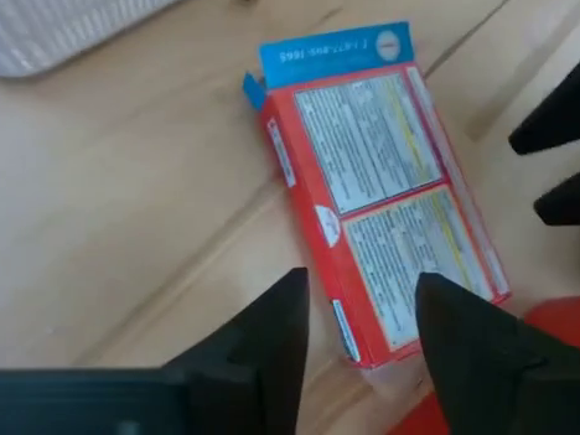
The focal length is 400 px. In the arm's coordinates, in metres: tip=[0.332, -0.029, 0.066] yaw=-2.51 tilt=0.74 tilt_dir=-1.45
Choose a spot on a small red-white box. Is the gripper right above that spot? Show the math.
Small red-white box: at (379, 186)
Going straight down, the gripper lands at: (289, 302)
Gap right in the picture ≈ 0.027 m
Gap up in the picture ≈ 0.044 m
Picture right, in the arm's axes = (cos(yaw), sin(yaw)) = (cos(-2.51), sin(-2.51)) = (-0.807, -0.590)
Picture up, in the arm's axes = (-sin(yaw), cos(yaw)) = (0.590, -0.807)
Move = gap right × picture right + gap up × picture up = 0.027 × (-0.807, -0.590) + 0.044 × (0.590, -0.807) = (0.004, -0.051) m
New position = tip + move = (0.332, -0.029) + (0.004, -0.051) = (0.336, -0.080) m
Distance to move = √(0.004² + (-0.051)²) = 0.051 m
Lined up (within 0.02 m)? 0.051 ≥ 0.02, so no
